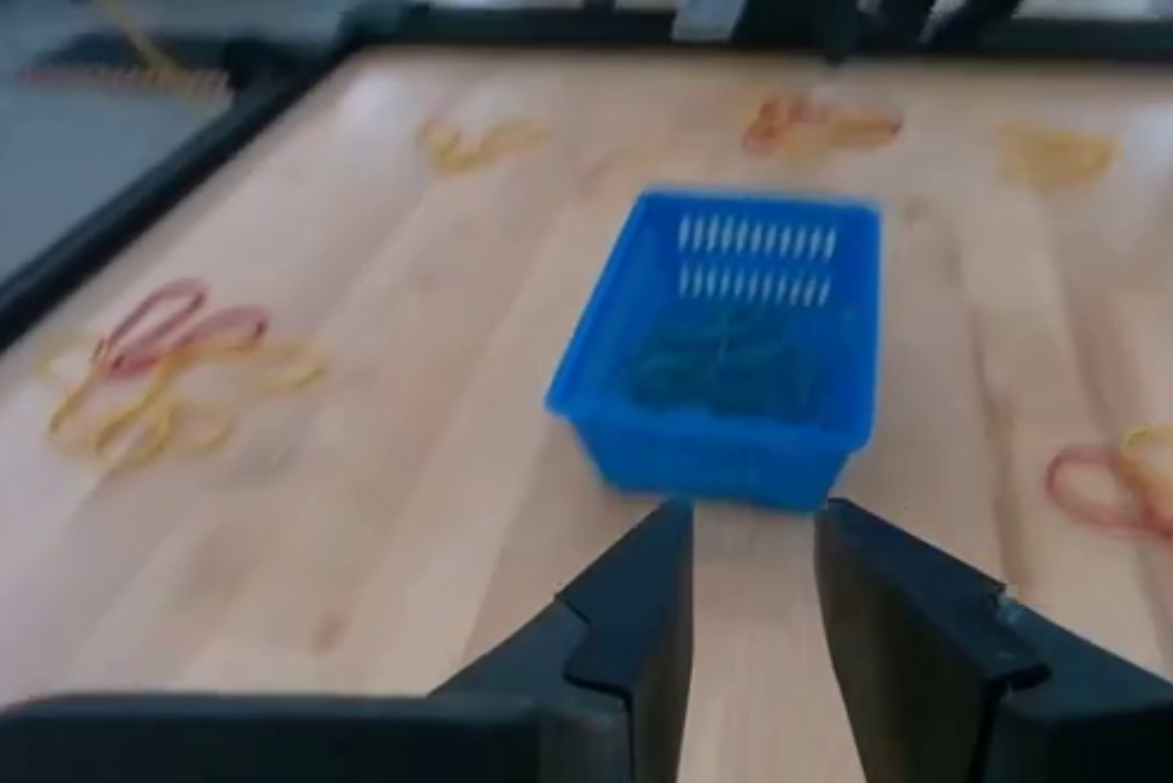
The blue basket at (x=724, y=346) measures 11 cm across.
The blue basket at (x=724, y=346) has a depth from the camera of 35 cm.
